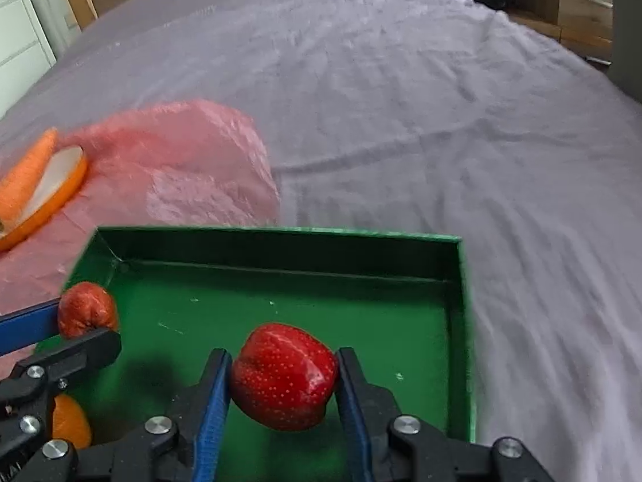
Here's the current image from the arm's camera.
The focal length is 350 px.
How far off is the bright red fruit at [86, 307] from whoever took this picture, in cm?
~14.3 centimeters.
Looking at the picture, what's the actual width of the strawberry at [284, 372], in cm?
~3.2 centimeters.
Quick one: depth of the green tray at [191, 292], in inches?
~8.0 inches.
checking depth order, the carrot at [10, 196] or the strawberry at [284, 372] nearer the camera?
The strawberry.
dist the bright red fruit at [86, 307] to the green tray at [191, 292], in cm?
~7.1 centimeters.
